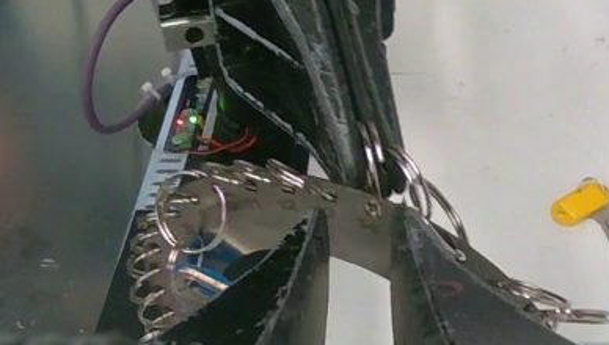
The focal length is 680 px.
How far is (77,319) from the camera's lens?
1.560 feet

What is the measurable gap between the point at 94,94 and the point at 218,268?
1.533ft

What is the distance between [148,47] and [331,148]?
51.1 centimetres

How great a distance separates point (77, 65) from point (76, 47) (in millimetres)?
25

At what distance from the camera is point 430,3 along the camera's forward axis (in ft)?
2.12

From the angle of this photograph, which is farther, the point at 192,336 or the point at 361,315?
the point at 361,315

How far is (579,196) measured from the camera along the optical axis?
1.569ft

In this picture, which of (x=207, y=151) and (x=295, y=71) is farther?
(x=207, y=151)

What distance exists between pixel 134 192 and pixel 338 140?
15.77 inches

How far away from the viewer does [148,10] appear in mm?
679

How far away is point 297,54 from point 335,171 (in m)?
0.03

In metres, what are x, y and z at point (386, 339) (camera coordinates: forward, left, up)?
(0.438, -0.054, -0.107)

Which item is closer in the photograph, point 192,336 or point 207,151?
point 192,336

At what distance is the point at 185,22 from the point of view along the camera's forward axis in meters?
0.22

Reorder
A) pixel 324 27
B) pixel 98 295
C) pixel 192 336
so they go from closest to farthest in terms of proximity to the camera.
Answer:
pixel 192 336, pixel 324 27, pixel 98 295

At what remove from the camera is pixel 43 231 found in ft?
1.72

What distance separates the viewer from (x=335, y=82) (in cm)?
16.3

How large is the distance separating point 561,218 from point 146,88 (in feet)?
1.19

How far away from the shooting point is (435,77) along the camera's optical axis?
0.58 m

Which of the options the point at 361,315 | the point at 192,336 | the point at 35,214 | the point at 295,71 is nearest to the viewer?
the point at 192,336

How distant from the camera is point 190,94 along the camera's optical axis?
612 millimetres

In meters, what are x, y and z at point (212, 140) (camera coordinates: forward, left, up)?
(0.563, 0.074, 0.027)

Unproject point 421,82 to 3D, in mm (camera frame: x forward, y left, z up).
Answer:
(579, -102, 79)
